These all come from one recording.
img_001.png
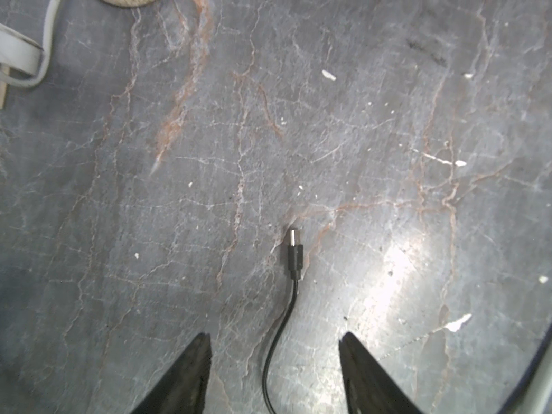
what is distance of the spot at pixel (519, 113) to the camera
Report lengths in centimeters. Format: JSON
{"result_cm": 13.6}
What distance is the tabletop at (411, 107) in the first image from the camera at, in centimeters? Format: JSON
{"result_cm": 13.5}
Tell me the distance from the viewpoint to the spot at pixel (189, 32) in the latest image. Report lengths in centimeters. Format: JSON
{"result_cm": 13.3}
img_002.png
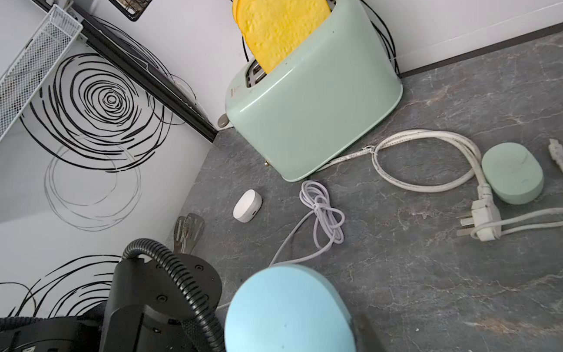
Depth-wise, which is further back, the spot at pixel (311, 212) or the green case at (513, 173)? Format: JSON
{"result": "spot at pixel (311, 212)"}
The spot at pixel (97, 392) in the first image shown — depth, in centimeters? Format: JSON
{"result_cm": 12.4}
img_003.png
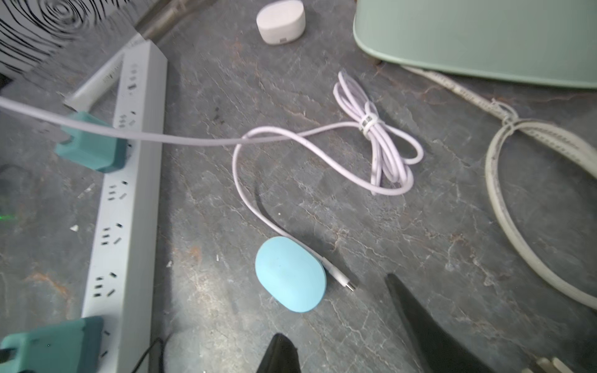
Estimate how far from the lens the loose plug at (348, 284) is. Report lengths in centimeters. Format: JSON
{"result_cm": 16.8}
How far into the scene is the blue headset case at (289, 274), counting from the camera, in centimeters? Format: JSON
{"result_cm": 14.9}
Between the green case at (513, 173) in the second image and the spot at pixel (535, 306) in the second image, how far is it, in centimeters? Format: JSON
{"result_cm": 13.4}
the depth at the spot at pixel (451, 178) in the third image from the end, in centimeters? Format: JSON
{"result_cm": 13.4}
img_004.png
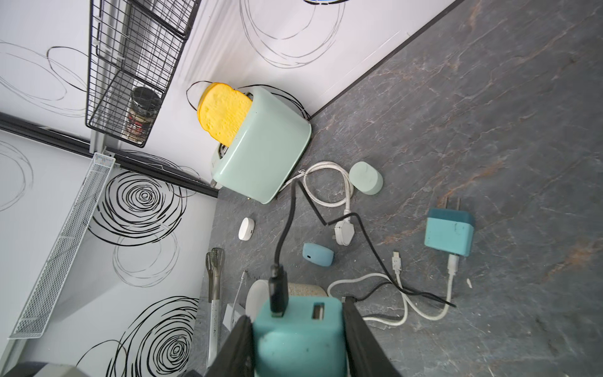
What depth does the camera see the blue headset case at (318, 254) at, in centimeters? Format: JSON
{"result_cm": 37.1}
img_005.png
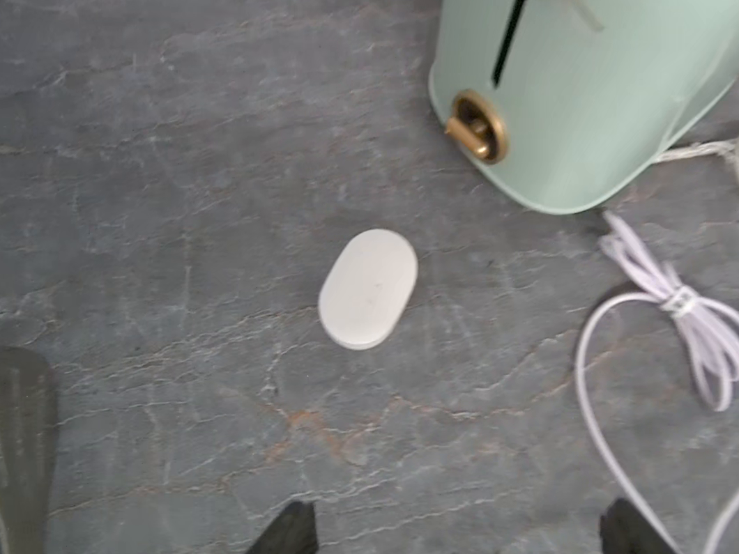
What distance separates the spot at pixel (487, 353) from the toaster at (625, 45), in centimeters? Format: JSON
{"result_cm": 16.0}
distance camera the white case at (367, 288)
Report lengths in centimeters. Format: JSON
{"result_cm": 24.1}
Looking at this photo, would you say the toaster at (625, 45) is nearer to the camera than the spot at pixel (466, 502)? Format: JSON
{"result": true}
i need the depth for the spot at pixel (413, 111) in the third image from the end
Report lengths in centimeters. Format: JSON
{"result_cm": 20.1}
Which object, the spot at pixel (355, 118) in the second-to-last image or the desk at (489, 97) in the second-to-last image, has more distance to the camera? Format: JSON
{"result": "spot at pixel (355, 118) in the second-to-last image"}
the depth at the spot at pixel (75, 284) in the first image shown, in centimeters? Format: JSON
{"result_cm": 12.6}
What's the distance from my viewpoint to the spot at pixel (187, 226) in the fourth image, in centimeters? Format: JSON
{"result_cm": 84.1}
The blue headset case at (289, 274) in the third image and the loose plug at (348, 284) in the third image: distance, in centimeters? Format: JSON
{"result_cm": 5.3}
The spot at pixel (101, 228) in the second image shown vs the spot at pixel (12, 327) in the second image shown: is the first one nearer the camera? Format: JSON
{"result": false}
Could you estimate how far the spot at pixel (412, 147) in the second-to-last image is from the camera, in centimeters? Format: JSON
{"result_cm": 34.9}
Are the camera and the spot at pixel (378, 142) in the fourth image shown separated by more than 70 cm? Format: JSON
{"result": false}
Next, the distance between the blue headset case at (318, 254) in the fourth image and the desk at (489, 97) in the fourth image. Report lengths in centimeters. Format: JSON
{"result_cm": 33.5}
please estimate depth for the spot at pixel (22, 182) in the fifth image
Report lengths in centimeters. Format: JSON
{"result_cm": 28.9}
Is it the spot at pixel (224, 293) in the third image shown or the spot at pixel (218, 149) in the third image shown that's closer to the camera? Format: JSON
{"result": "spot at pixel (224, 293) in the third image shown"}
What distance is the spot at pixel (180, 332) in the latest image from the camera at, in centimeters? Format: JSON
{"result_cm": 26.5}
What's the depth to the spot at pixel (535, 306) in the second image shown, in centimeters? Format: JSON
{"result_cm": 27.2}
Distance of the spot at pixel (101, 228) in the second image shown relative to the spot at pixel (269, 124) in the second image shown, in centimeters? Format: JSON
{"result_cm": 52.6}
